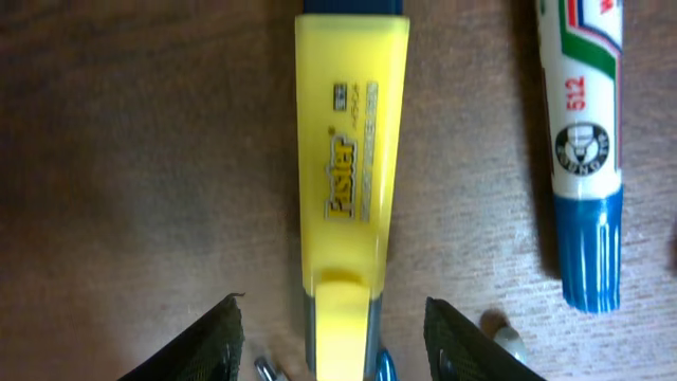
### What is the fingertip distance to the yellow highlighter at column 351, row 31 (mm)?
around 72mm

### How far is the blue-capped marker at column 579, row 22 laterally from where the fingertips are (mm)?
right by 51mm

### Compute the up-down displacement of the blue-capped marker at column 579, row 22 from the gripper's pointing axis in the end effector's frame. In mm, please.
up by 73mm

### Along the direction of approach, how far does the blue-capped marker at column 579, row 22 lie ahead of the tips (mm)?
around 8mm

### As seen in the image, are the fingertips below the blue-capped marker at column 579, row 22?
yes

